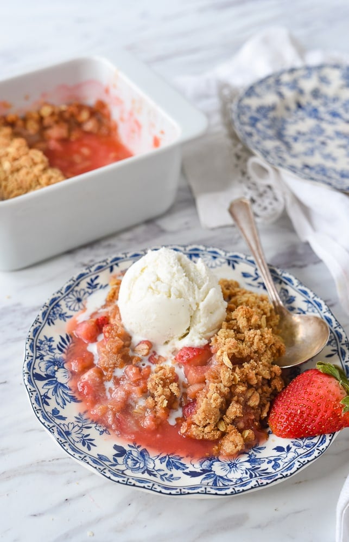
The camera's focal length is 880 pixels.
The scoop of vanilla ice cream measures 6.6 cm across.
